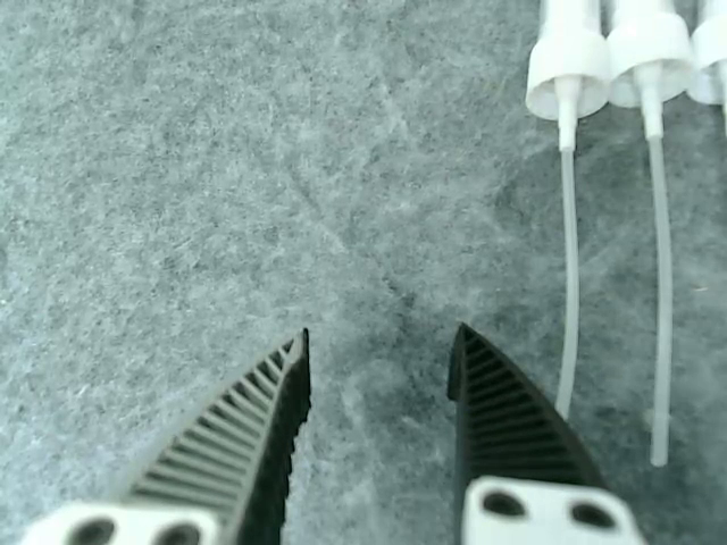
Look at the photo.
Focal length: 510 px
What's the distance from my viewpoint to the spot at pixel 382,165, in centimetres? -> 15.6 cm
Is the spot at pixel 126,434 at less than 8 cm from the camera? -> no
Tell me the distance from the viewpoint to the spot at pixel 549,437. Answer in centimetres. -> 9.2 cm
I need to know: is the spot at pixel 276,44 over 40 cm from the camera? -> no
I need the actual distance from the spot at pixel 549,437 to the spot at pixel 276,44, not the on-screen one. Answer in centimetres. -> 14.5 cm
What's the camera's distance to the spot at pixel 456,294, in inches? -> 5.7 in
